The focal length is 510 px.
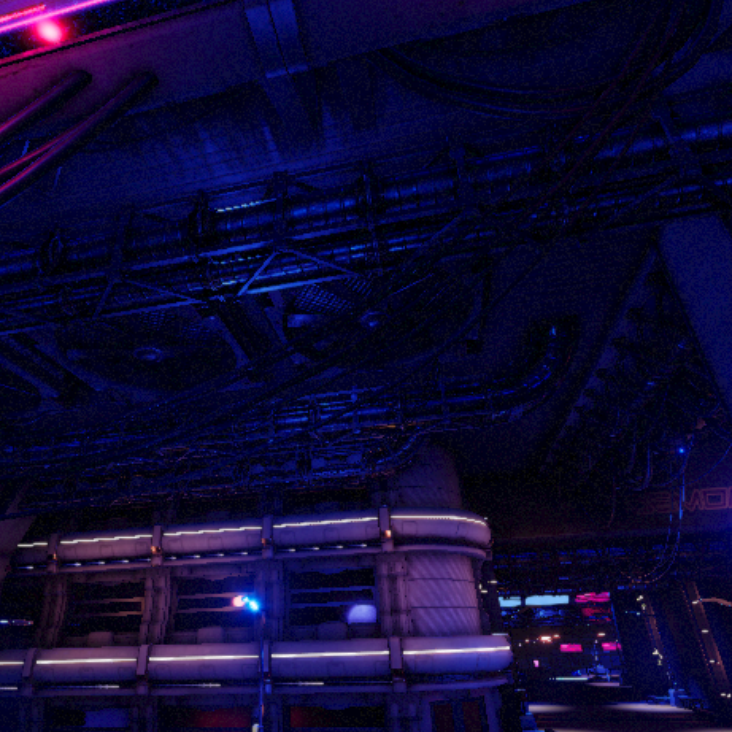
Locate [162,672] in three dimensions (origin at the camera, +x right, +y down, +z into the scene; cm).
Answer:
(-780, 1171, 1829)

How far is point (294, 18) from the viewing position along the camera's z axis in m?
3.43

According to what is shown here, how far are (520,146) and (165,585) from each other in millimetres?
20485

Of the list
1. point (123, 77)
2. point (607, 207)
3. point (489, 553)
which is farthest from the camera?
point (489, 553)

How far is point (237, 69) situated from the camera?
3.69 m

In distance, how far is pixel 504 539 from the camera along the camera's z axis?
27577 millimetres

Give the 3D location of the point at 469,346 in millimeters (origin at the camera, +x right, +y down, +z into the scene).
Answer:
(2651, -478, 13822)

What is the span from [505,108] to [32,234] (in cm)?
732

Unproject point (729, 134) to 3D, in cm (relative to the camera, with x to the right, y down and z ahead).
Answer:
(443, -284, 686)

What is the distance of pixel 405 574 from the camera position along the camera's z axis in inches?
775

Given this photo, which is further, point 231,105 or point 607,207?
point 231,105

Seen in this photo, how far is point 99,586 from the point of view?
21.3 meters

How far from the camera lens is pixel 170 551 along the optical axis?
20.6 m

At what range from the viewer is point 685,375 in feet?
52.3

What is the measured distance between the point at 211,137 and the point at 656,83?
7.10 meters

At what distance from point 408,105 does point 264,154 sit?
270cm

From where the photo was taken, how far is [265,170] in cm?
973

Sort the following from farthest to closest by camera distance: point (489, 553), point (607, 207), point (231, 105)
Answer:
point (489, 553), point (231, 105), point (607, 207)

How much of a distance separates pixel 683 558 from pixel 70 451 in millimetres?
31530

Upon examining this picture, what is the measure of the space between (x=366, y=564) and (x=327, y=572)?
1.64 m

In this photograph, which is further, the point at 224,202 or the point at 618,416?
the point at 618,416

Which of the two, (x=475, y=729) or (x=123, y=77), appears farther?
(x=475, y=729)

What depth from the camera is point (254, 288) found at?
307 inches
